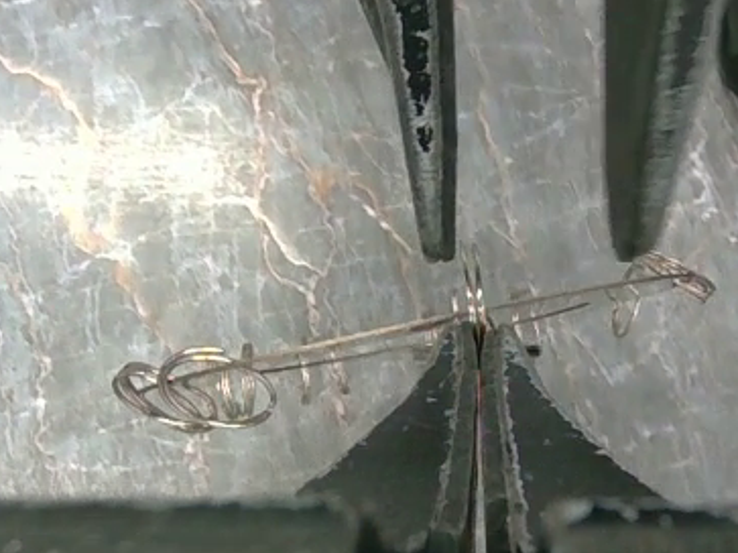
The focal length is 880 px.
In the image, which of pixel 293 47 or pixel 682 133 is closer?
pixel 682 133

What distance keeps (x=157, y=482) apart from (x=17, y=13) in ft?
0.596

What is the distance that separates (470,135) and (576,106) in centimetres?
4.9

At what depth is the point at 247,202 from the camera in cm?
34.4

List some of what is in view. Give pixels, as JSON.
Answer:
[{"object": "thin keyring", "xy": [324, 348]}]

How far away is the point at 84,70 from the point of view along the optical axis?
1.129 ft

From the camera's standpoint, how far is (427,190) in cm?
12.3

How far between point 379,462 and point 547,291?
0.889ft

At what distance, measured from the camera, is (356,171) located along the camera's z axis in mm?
350

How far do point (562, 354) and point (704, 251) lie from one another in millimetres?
79

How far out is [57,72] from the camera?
0.343 m

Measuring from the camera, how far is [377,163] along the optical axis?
35.1 cm

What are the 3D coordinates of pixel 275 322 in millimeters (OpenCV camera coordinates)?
(-33, 17, 339)

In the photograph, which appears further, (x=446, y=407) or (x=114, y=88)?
(x=114, y=88)

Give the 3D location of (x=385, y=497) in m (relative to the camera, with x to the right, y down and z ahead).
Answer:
(0.002, 0.020, 0.081)

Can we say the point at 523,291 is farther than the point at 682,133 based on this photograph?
Yes

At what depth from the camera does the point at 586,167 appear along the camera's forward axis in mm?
361

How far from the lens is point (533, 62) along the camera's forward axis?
36.4 centimetres
